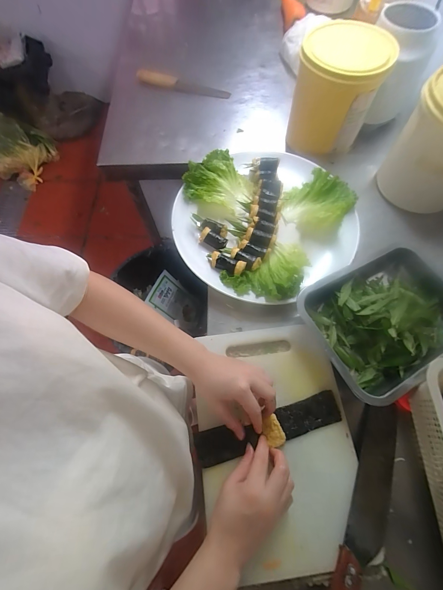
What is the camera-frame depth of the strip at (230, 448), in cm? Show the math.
Edge pixels: (196, 453), (338, 407)
Actual size parallel to the image plane ≈ 21.4 cm
Apparent size = √((338 - 196)² + (453 - 407)²) = 149 px
Focal length ≈ 270 px
Distance from the camera = focal length · actual size / apparent size = 270 · 21.4 / 149 = 38.8 cm
